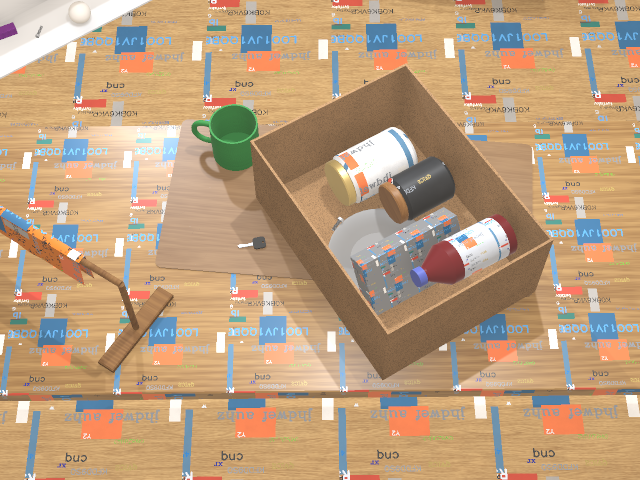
the bottle longest dimension = 0.18 m
the jar at <369, 165> longest dimension = 0.15 m
required jaw opening for the bottle = 0.07 m
